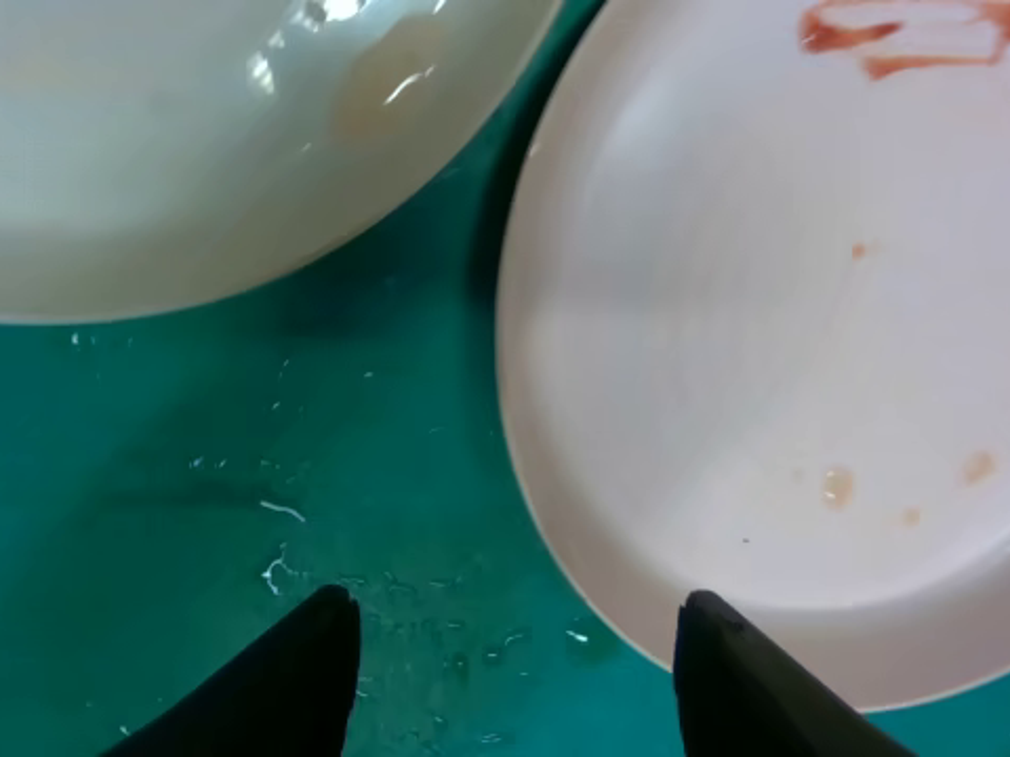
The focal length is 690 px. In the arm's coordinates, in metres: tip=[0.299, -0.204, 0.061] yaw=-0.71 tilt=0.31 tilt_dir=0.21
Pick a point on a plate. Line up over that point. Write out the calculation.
Plate: at (840, 308)
Spot straight below the gripper: (461, 472)
Gap right in the image ≈ 0.089 m
Gap up in the image ≈ 0.037 m
Image right, in the arm's axes = (cos(yaw), sin(yaw)) = (cos(-0.71), sin(-0.71)) = (0.758, -0.652)
Image up, in the arm's axes = (-sin(yaw), cos(yaw)) = (0.652, 0.758)
Move = gap right × image right + gap up × image up = 0.089 × (0.758, -0.652) + 0.037 × (0.652, 0.758) = (0.092, -0.030) m
New position = tip + move = (0.299, -0.204) + (0.092, -0.030) = (0.391, -0.234) m
Length of the move = √(0.092² + (-0.030)²) = 0.097 m
Lined up before the move (within 0.02 m)? 0.097 ≥ 0.02, so no
